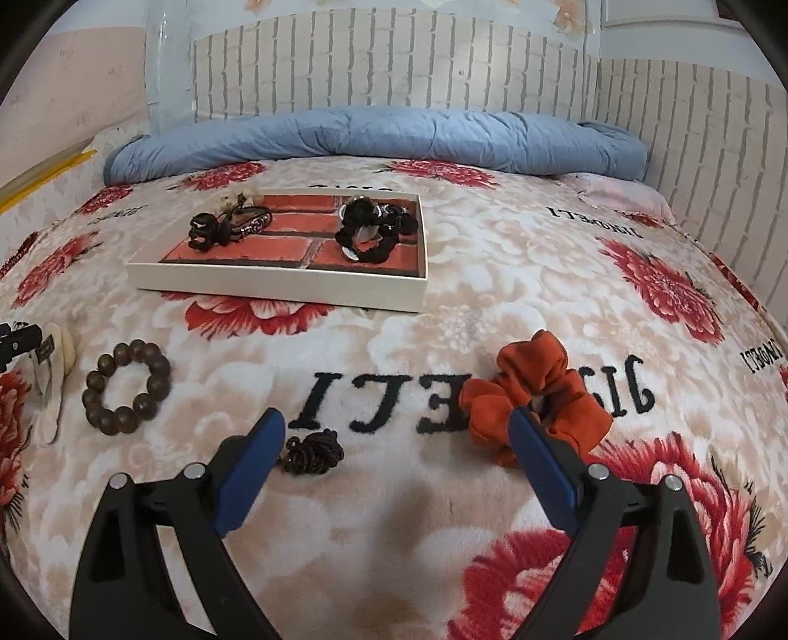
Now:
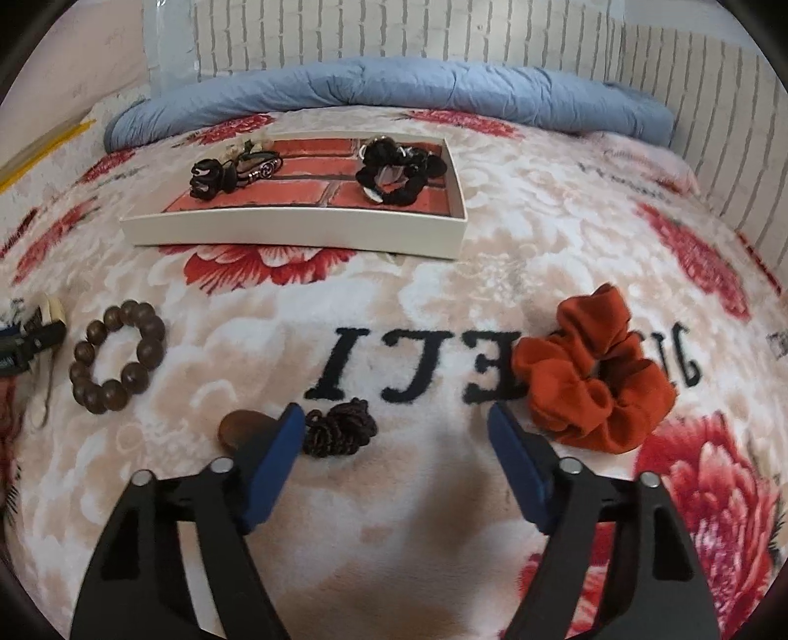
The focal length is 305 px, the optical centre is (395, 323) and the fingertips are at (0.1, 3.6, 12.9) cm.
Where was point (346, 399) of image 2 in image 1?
[320, 429]
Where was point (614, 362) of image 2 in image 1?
[554, 396]
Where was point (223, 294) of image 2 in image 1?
[220, 340]
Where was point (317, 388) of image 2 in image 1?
[298, 420]
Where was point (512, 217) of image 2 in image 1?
[475, 270]
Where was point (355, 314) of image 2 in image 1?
[331, 361]
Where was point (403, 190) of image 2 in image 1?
[377, 249]
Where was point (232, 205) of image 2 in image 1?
[227, 258]
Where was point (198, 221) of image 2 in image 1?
[197, 274]
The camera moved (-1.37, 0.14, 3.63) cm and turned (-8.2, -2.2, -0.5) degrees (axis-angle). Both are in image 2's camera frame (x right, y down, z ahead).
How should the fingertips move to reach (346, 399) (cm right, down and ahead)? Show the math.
In image 1: (320, 429)
Lens distortion: too large to triangulate
Estimated depth ≈ 14.1 cm
Right of the camera ≈ -2.3 cm
Down from the camera ≈ 3.7 cm
Offset = (right, down, depth) - fingertips = (-2.3, 3.7, 14.1) - (0.1, 3.6, 12.9) = (-2.4, 0.1, 1.2) cm
Would closing now pinch that exact spot? maybe
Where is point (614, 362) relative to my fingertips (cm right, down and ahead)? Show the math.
In image 1: (554, 396)
Lens distortion: too large to triangulate
Estimated depth ≈ 13.7 cm
Right of the camera ≈ 12.3 cm
Down from the camera ≈ 2.2 cm
Offset = (right, down, depth) - fingertips = (12.3, 2.2, 13.7) - (0.1, 3.6, 12.9) = (12.2, -1.4, 0.8) cm
Would closing now pinch that exact spot? no
